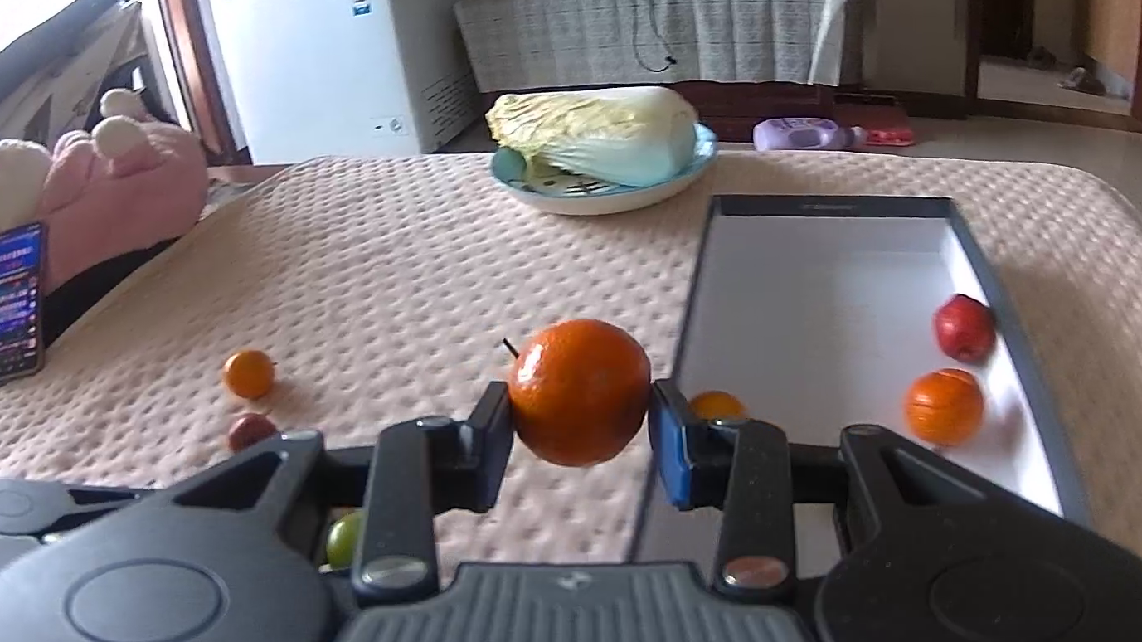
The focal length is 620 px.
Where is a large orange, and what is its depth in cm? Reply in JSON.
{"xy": [578, 391], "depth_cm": 12.4}
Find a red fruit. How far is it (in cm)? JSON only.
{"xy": [964, 327], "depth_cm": 27.5}
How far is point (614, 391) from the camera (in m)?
0.126
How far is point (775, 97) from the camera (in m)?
1.718
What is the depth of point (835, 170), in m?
0.518
